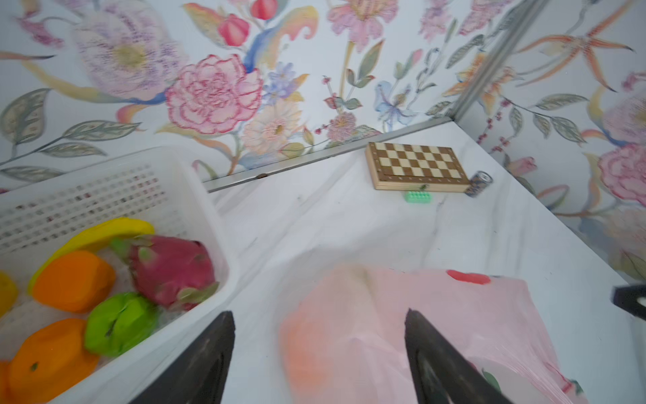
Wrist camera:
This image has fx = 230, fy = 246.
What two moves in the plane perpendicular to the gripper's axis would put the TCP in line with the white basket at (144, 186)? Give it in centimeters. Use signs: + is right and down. (-29.2, 6.7)
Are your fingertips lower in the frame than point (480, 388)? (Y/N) N
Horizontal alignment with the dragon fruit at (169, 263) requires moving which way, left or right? left
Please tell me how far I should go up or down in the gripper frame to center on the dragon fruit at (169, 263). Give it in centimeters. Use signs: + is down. 11.0
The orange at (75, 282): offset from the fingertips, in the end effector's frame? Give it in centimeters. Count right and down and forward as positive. (-31.3, 13.4, 14.9)
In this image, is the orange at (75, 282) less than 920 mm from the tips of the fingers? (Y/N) Y
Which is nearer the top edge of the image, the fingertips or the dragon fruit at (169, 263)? the dragon fruit at (169, 263)
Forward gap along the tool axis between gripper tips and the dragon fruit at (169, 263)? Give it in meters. 0.157
